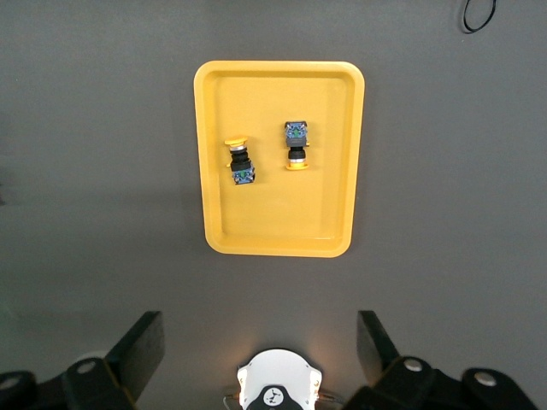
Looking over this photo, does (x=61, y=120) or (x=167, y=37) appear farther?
(x=61, y=120)

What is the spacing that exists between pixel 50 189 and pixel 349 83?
22.97 inches

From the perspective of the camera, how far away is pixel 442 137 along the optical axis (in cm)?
54.8

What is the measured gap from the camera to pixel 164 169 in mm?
602

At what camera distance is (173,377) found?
2.549 ft

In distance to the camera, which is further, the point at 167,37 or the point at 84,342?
the point at 84,342

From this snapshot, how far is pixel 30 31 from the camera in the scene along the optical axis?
1.762ft

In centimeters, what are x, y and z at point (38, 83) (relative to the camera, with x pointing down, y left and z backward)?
(-21.2, 40.8, -56.4)

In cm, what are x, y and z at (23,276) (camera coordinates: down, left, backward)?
(15.1, 54.5, -70.7)

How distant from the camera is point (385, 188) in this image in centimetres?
58.5

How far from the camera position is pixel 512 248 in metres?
0.61

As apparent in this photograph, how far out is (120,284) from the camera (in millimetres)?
696

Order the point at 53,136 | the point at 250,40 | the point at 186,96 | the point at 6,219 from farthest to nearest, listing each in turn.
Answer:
1. the point at 6,219
2. the point at 53,136
3. the point at 186,96
4. the point at 250,40

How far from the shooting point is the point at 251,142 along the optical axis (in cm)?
57.3

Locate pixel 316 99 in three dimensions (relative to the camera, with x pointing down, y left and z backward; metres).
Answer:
(-0.175, -0.067, -0.542)

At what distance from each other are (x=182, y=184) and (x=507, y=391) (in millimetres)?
578

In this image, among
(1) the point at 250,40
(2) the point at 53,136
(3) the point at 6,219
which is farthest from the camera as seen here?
(3) the point at 6,219

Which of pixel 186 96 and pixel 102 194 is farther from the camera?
pixel 102 194

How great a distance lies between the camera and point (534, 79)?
0.51 meters

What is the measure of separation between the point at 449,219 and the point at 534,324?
301 mm

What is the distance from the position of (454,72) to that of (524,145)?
17.5 centimetres

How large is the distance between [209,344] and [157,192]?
1.188 feet

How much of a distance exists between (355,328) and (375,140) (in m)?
0.39
